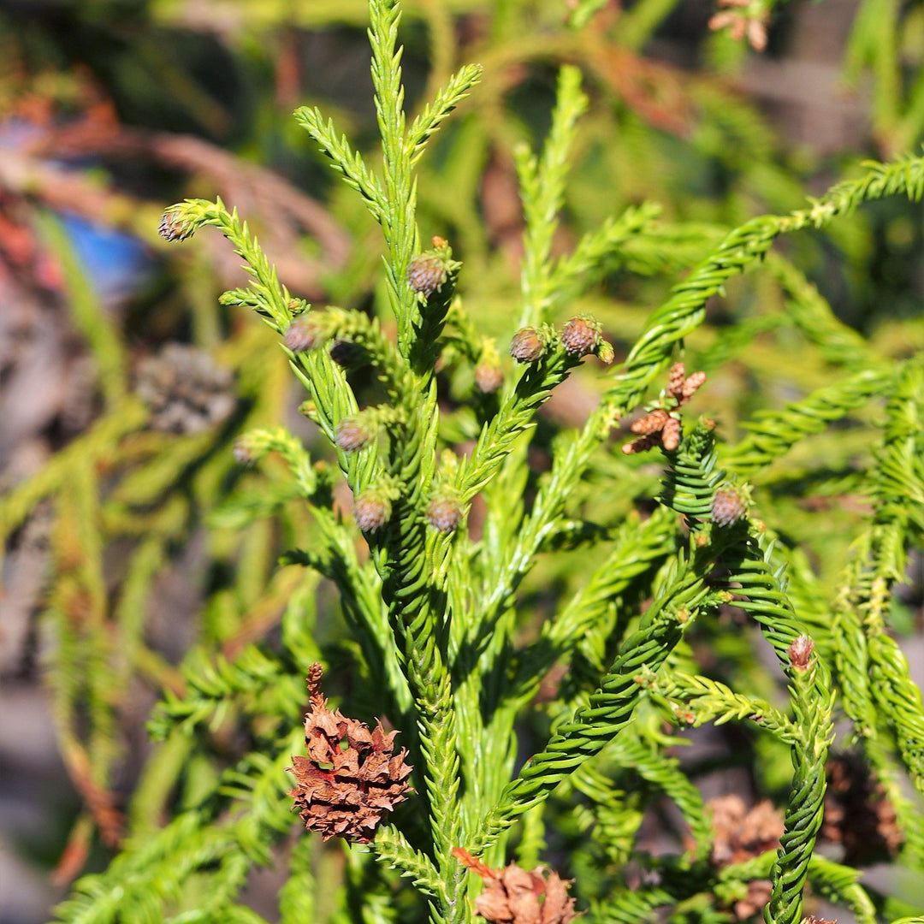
How much does the dried brown cone @ (346, 772) measure along its longest side?
1: 0.01 m
2: 0.03 m
2
How far away does the dried brown cone @ (346, 772) sit from the point where this was shot?
1: 0.44 m
2: 0.21 m
3: 0.10 m
4: 0.91 m
2
Does the dried brown cone @ (346, 772) measure less than 0.03 m from side to side?
1: No
2: Yes
2
